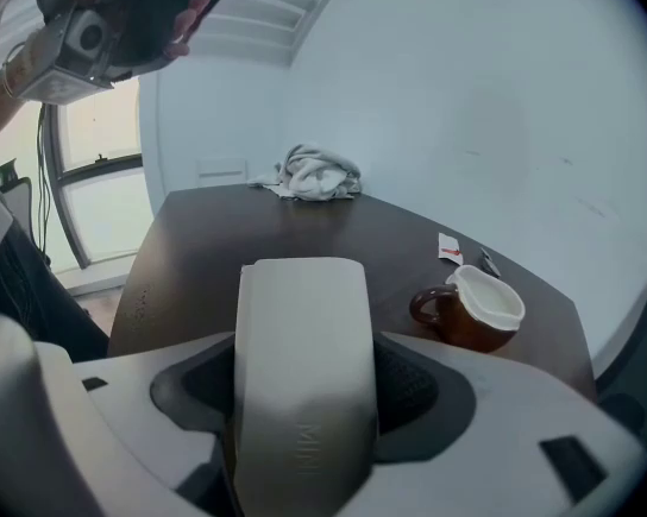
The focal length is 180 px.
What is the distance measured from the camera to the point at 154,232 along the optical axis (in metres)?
0.299

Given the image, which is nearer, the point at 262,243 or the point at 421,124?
the point at 262,243

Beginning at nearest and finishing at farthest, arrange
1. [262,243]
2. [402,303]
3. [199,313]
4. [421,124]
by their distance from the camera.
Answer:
1. [199,313]
2. [402,303]
3. [262,243]
4. [421,124]

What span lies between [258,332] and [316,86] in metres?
1.354

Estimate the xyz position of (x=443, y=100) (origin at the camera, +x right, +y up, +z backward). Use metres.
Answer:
(0.429, 0.527, -0.433)

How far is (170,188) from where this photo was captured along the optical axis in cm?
98.3

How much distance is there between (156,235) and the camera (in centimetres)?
28.9

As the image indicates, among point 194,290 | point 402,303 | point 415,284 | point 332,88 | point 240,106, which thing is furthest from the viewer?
point 240,106

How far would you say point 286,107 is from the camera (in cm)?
115.9

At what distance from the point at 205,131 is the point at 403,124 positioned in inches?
50.56

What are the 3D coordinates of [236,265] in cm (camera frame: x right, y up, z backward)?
(-13.5, -1.3, -26.0)

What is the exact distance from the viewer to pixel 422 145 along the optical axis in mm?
555

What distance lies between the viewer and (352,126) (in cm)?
76.7

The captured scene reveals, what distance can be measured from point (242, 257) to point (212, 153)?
4.243 ft

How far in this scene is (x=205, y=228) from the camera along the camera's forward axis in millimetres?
347

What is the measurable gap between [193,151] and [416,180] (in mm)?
1414

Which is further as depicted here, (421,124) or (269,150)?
(269,150)

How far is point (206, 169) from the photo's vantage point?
108.5 centimetres

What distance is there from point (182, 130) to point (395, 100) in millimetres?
1334

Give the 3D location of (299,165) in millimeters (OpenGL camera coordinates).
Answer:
(-81, 323, -574)

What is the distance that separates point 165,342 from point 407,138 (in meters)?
0.866

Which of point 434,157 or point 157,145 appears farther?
point 157,145

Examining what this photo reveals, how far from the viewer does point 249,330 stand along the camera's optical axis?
0.219 ft
